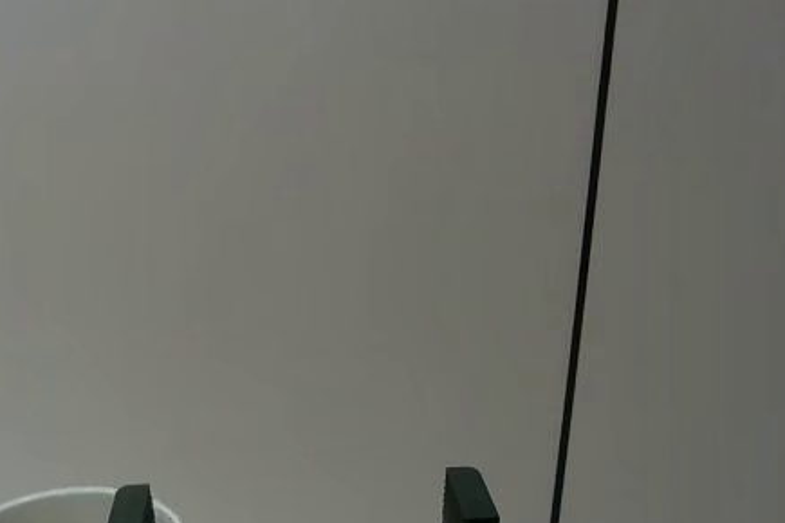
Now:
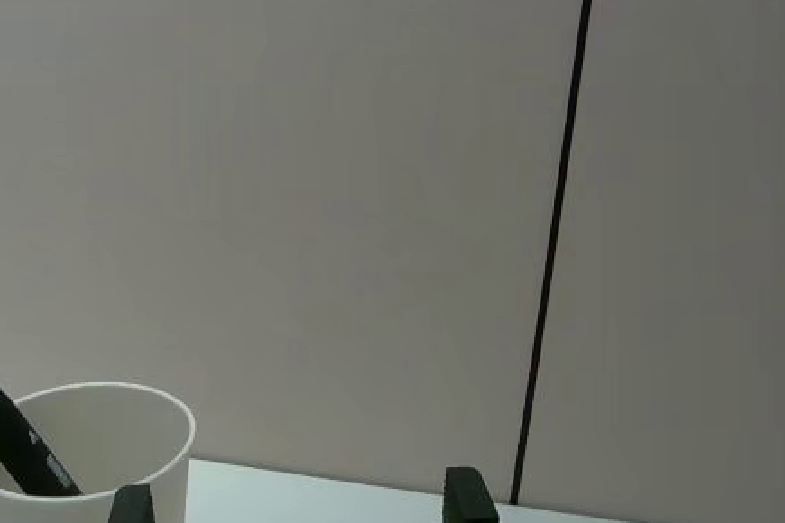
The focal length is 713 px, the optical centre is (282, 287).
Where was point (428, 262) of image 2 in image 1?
[442, 351]
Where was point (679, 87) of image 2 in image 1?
[704, 165]
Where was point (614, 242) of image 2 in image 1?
[643, 329]
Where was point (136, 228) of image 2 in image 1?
[134, 316]
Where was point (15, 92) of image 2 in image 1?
[12, 178]
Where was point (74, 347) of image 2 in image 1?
[69, 441]
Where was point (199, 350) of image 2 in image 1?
[200, 445]
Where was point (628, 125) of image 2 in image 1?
[652, 205]
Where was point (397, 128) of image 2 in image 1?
[406, 211]
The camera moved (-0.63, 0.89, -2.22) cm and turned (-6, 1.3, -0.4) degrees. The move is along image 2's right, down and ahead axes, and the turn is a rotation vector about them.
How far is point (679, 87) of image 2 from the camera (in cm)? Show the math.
Same point in image 1: (704, 165)
Lens distortion: small
Without the rotation = (704, 165) rotated by (6, -1.3, 0.4) degrees = (693, 92)
Parallax in x = 693 - 679 = 14 px
Pixels from centre = 693 - 282 = 411 px
Depth = (focal length * move right - pixels from centre * move ahead) / parallax = (713 * (-0.63) - 411 * (-2.22)) / 14 = (-449.19 - (-912.42)) / 14 = 463.23 / 14 = 33.1 cm
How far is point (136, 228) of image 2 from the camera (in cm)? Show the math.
Same point in image 1: (134, 316)
Lens distortion: small
Without the rotation = (134, 316) rotated by (6, -1.3, 0.4) degrees = (117, 240)
Parallax in x = 117 - 136 = -19 px
Pixels from centre = 117 - 282 = -165 px
Depth = (focal length * move right - pixels from centre * move ahead) / parallax = (713 * (-0.63) - (-165) * (-2.22)) / (-19) = (-449.19 - 366.3) / (-19) = -815.49 / (-19) = 42.9 cm
